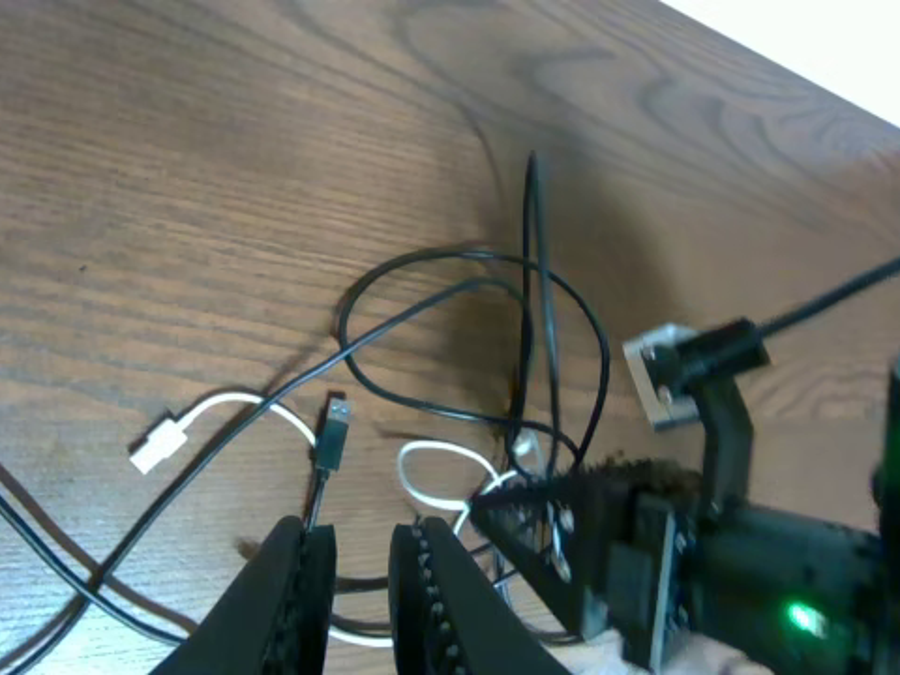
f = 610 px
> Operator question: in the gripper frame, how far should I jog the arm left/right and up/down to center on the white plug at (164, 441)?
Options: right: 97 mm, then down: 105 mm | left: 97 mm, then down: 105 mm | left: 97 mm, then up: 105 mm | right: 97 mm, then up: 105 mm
left: 97 mm, then down: 105 mm
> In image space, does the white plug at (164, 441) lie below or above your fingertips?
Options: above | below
above
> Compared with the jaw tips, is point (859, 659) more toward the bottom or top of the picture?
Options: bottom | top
bottom
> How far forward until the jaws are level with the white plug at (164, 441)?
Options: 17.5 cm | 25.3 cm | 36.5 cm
17.5 cm
